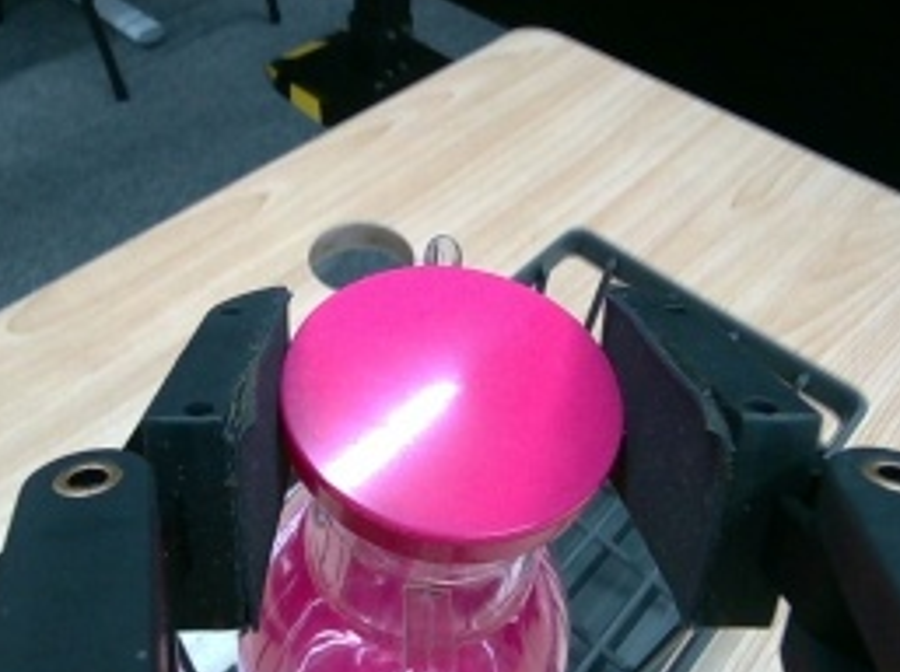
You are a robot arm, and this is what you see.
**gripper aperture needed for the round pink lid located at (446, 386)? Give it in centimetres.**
3.8 centimetres.

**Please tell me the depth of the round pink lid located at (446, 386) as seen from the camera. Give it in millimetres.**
87 millimetres.

